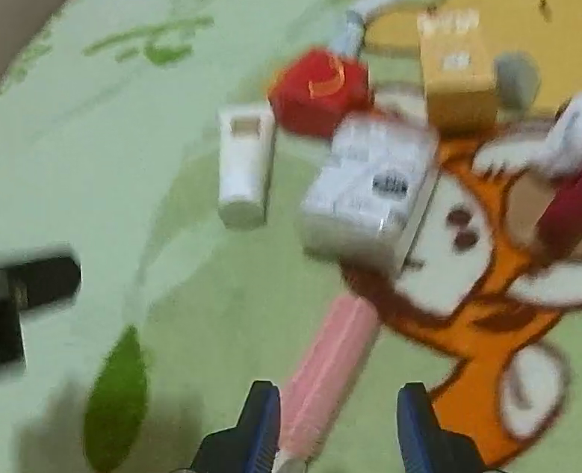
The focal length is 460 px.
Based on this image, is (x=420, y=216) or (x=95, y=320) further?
(x=95, y=320)

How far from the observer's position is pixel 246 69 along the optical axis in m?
0.398

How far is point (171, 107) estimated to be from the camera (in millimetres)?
395

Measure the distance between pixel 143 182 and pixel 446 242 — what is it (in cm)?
23.2

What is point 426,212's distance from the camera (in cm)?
26.7

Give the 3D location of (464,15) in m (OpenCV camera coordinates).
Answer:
(0.122, -0.164, 0.291)

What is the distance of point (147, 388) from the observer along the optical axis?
0.255 metres

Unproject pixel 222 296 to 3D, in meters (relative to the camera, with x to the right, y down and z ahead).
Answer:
(-0.042, 0.036, 0.274)

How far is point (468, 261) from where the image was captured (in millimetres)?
241

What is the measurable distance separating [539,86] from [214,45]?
0.309 metres

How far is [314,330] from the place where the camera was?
0.802 ft

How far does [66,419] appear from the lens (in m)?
0.259

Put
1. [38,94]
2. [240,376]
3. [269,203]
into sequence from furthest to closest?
[38,94] → [269,203] → [240,376]

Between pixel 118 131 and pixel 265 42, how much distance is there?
6.34 inches

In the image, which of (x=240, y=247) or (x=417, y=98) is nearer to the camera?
(x=240, y=247)

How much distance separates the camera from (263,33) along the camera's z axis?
42.6 centimetres

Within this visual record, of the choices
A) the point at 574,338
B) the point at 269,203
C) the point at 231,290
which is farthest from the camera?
the point at 269,203

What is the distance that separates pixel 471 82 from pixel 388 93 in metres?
0.085

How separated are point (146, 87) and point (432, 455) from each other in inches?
17.03

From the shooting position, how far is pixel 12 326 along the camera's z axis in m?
0.089

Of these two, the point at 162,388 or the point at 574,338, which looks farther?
the point at 162,388

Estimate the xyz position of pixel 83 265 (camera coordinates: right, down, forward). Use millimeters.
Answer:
(-158, 20, 323)

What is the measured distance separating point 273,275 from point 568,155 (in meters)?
0.185
